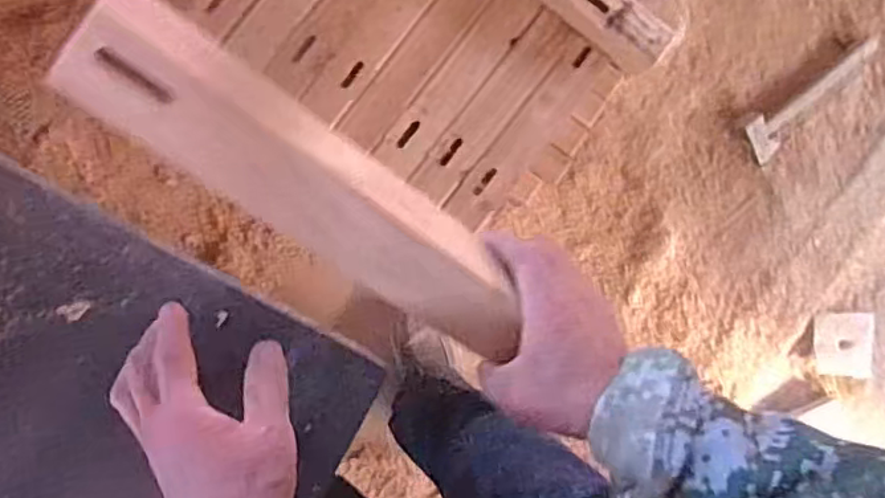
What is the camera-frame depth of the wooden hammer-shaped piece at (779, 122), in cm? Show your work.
Edges: (876, 37), (754, 162)
Actual size parallel to the image plane ≈ 33.1 cm
Apparent size = √((876 − 754)² + (162 − 37)²) = 175 px
Focal length ≈ 750 px
Distance = focal length × actual size / apparent size = 750 × 33.1 / 175 = 141.9 cm
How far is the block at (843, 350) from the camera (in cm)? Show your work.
Edges: (850, 311), (850, 380)
Actual size parallel to the image plane ≈ 13.9 cm
Apparent size = 380 − 311 = 69 px
Distance = focal length × actual size / apparent size = 750 × 13.9 / 69 = 151.1 cm
